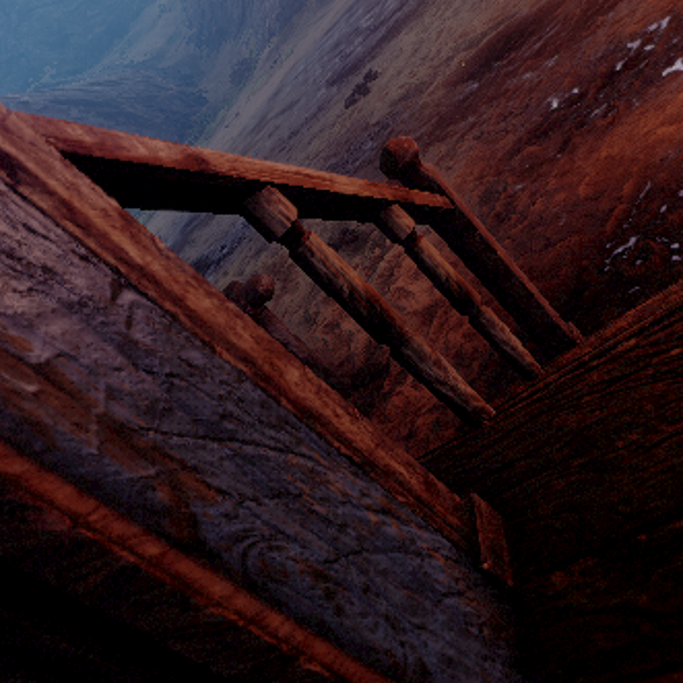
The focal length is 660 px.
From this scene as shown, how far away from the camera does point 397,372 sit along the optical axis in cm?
365

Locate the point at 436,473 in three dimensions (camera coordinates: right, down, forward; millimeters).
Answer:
(173, 249, 1197)

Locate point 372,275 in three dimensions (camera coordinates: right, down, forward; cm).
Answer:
(21, -44, 480)

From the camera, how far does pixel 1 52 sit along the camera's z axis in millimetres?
54374

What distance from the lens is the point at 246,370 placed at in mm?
721

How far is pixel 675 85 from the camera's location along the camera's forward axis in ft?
11.7

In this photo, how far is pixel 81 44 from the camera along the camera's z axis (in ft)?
174

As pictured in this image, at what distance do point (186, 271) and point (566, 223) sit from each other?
118 inches

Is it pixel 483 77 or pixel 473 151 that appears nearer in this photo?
pixel 473 151

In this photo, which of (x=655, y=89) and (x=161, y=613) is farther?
(x=655, y=89)

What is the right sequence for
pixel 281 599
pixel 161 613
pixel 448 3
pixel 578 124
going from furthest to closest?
pixel 448 3, pixel 578 124, pixel 281 599, pixel 161 613

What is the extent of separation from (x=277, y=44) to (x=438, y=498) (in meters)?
25.7

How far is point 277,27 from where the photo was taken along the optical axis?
2462 cm

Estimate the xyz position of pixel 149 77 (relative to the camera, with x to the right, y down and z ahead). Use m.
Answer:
(-9.30, -12.47, 33.26)

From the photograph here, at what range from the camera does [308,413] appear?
77 cm

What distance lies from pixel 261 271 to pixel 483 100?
9.28 ft

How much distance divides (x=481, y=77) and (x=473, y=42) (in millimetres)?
1118

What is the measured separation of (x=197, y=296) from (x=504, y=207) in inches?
140

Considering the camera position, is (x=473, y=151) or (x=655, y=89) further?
(x=473, y=151)

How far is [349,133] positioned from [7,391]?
27.0 feet

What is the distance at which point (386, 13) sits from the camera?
1216 cm

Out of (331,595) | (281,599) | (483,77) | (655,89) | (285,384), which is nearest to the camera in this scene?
(281,599)

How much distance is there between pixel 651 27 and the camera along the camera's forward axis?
422 centimetres
